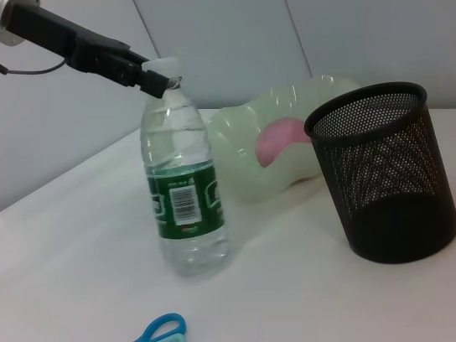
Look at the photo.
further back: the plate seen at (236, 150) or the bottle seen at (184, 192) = the plate
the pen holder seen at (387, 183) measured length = 0.130 m
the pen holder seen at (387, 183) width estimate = 0.076 m
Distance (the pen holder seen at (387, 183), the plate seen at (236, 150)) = 0.306 m
